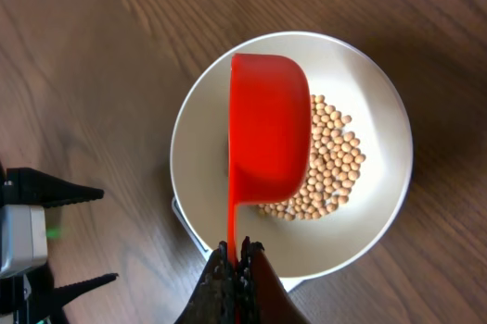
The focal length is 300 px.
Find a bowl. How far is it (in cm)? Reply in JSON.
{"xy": [311, 245], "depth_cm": 22.1}
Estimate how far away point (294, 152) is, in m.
0.09
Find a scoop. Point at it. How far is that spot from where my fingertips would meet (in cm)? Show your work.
Where the fingertips would meet: at (228, 274), depth ≈ 9.5 cm
Scoop: at (270, 95), depth ≈ 9.5 cm
Forward = object depth - fingertip depth = 9.5 - 9.5 = 0.0 cm
Right of the fingertips ≈ 1.3 cm
Down from the fingertips ≈ -5.6 cm
Total distance = √(forward² + right² + down²) = √(0.0² + 1.3² + (-5.6)²) = 5.7 cm
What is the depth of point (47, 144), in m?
0.49
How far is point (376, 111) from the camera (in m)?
0.20
